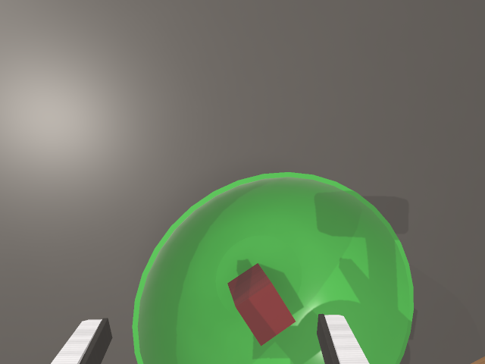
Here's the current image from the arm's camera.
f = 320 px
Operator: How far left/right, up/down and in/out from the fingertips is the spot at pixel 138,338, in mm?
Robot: 51 to the left, then 74 down, then 62 forward
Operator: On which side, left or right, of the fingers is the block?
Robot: right
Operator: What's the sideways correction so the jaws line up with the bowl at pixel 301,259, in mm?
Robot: 60 to the right
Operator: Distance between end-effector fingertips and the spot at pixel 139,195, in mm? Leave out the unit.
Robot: 168
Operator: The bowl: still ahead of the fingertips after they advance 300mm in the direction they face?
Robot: no
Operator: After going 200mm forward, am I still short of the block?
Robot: no
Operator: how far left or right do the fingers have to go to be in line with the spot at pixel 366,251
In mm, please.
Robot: 103 to the right
